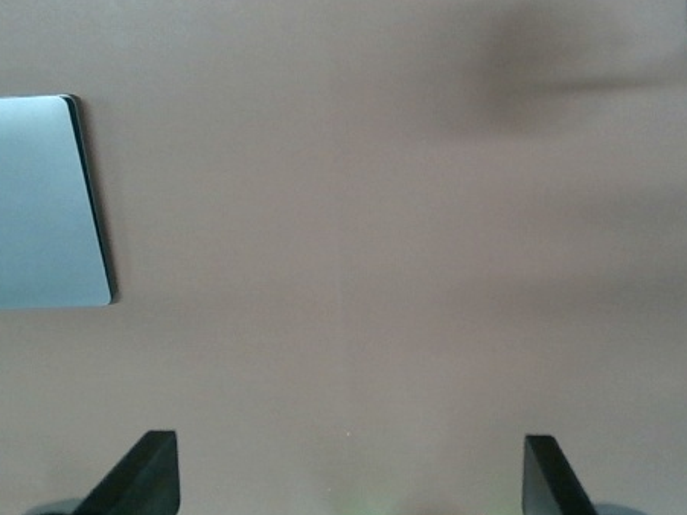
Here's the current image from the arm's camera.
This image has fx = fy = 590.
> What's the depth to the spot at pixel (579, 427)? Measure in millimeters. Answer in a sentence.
The depth of the spot at pixel (579, 427) is 638 millimeters.
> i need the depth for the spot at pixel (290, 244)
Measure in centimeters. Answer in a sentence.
In this image, the depth of the spot at pixel (290, 244) is roughly 59.9 centimeters.
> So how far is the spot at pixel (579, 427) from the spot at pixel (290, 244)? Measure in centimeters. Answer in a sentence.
The actual distance between the spot at pixel (579, 427) and the spot at pixel (290, 244) is close to 37.5 centimeters.
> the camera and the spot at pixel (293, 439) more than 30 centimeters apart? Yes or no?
Yes
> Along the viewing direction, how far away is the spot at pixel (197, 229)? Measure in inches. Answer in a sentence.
The depth of the spot at pixel (197, 229) is 23.8 inches.
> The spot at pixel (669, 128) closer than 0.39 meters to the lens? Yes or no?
No
